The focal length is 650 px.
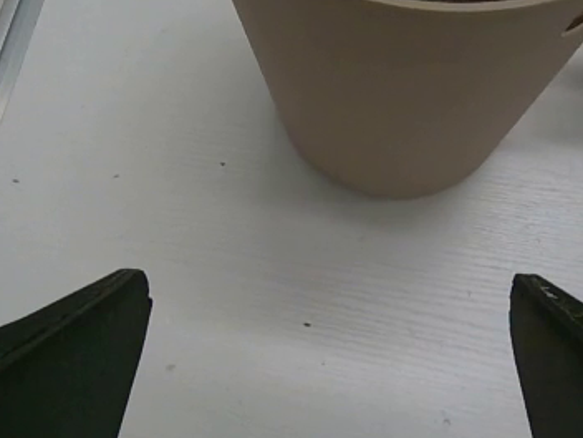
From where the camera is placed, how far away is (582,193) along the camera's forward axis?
412mm

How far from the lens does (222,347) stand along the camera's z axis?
406 millimetres

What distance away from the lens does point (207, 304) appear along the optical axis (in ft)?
1.357

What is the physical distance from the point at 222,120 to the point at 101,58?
0.323 feet

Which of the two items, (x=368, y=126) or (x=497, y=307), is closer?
(x=368, y=126)

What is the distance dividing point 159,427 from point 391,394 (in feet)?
0.461

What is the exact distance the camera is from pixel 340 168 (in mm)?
386

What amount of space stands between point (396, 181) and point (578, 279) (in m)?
0.136

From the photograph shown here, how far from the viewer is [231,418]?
395 mm

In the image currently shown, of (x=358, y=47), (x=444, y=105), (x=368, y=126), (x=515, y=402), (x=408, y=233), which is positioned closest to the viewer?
(x=358, y=47)

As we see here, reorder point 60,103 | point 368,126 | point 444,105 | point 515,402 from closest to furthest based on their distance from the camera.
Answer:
point 444,105, point 368,126, point 515,402, point 60,103

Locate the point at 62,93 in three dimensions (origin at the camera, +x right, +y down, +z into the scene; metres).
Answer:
(-0.156, -0.086, 0.459)

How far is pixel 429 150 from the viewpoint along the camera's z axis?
31.7cm

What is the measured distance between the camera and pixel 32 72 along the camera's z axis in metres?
0.465

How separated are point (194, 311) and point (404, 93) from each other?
22.4cm

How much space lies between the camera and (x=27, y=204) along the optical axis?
440 millimetres

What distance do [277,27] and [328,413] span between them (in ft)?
0.800

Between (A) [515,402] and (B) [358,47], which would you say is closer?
(B) [358,47]

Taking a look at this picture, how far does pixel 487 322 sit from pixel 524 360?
273mm

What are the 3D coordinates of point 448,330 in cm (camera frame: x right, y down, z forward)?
(9.7, 6.9, 39.7)

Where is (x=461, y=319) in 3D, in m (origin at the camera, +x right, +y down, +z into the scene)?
(0.106, 0.062, 0.398)

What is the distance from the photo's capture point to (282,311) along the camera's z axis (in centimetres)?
40.9

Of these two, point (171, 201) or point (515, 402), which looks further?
point (171, 201)
